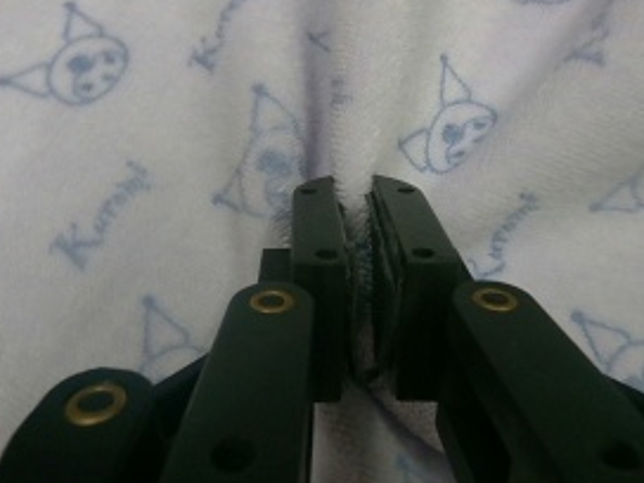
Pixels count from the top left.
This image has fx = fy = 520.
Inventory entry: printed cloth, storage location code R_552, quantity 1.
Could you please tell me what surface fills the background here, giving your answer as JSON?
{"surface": "soft fabric", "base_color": "whitish", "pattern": "blue cartoon faces and lettering"}
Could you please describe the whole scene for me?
A black two-fingered gripper reaches in from the bottom of the view, with its jaws close together over a soft, pale fabric. The fabric is printed with blue cartoon faces with pointed ears and repeated lettering, and it is bunched into folds around the jaws.
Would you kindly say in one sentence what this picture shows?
The picture shows a black gripper with its jaws pinching or pressing against a pale cloth that has a blue cartoon print.
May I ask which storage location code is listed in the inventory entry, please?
The code is R_552.
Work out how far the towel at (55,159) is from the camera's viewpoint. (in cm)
Along the camera's viewing axis, the towel at (55,159) is 10 cm out.
